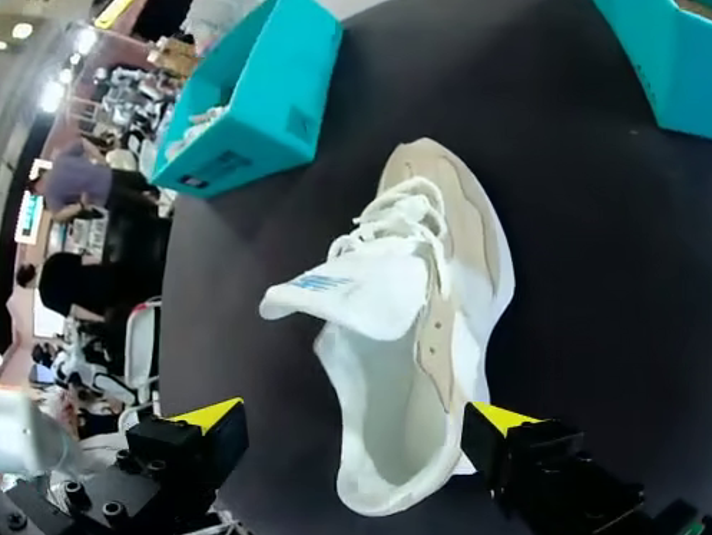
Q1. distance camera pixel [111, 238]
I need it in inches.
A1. That's 55.8 in.

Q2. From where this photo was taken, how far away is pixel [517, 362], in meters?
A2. It's roughly 0.207 m from the lens.

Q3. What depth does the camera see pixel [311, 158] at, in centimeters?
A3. About 38.8 cm.

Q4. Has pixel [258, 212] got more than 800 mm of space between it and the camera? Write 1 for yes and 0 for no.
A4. 0

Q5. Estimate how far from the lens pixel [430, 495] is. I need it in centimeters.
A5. 22.1 cm or so.

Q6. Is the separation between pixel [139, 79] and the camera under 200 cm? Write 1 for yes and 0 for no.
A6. 0

